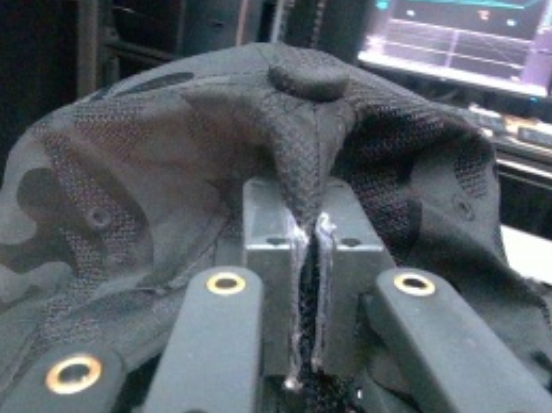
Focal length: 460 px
Prompt: Need to know how much deeper point (423, 5) is than the cap at pixel (148, 213). In feet, please.
Response: 4.5

Prompt: Where along the depth axis is point (237, 15), counting from the camera in feet?
Response: 4.3

Prompt: For this image, determine the depth of point (290, 7). In feet, please.
Response: 6.6

Prompt: For the log: distance between point (452, 50) and the cap at pixel (148, 213) in feet?
Response: 5.2

Prompt: Give the depth of point (514, 24) relative to the camera. In feet, please.
Response: 4.6

